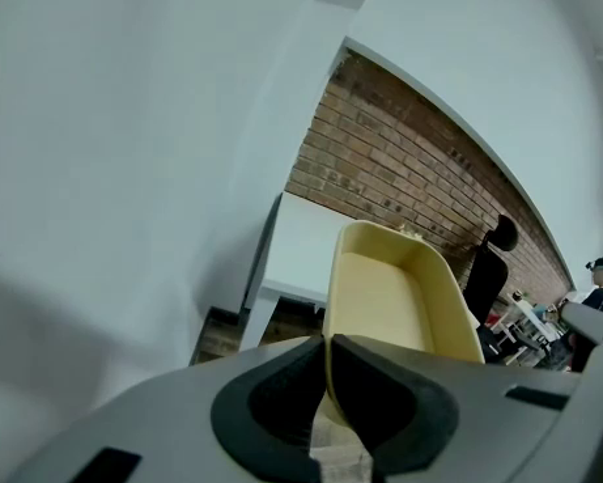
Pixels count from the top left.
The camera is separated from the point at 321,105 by 0.740 m.
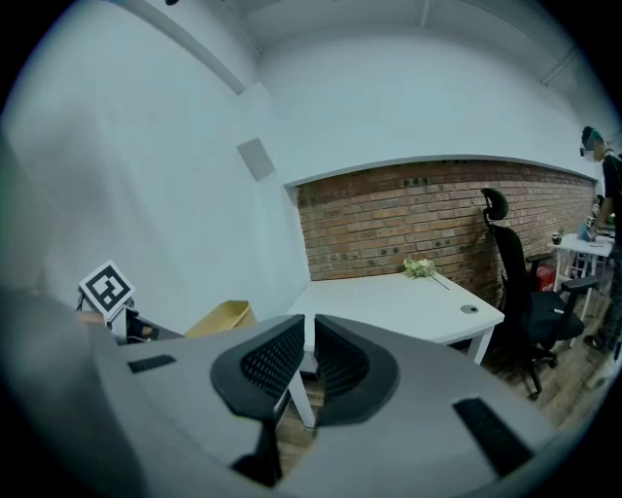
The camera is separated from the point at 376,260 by 0.901 m.
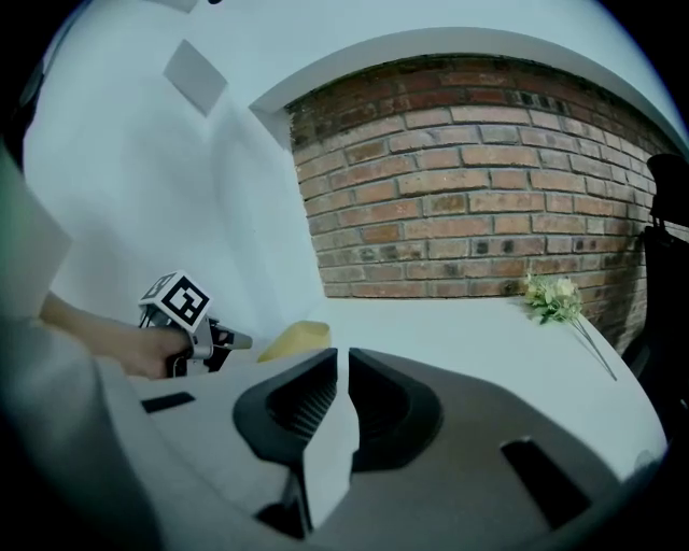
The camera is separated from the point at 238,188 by 0.347 m.
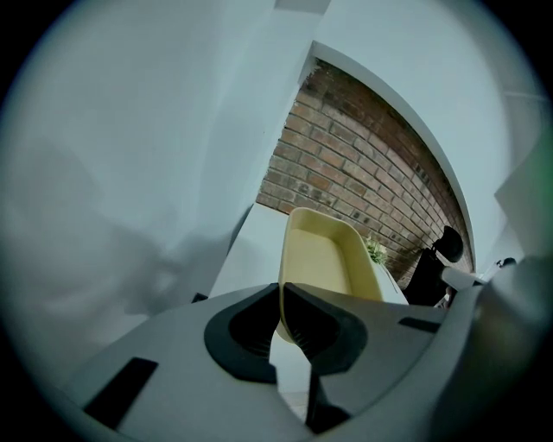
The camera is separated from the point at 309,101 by 0.408 m.
